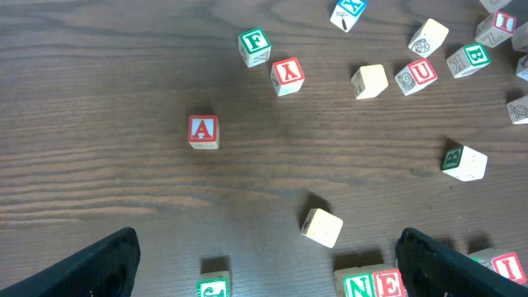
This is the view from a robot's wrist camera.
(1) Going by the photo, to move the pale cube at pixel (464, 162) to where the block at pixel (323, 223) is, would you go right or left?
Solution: left
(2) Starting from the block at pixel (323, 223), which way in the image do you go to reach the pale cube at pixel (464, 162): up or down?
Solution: up
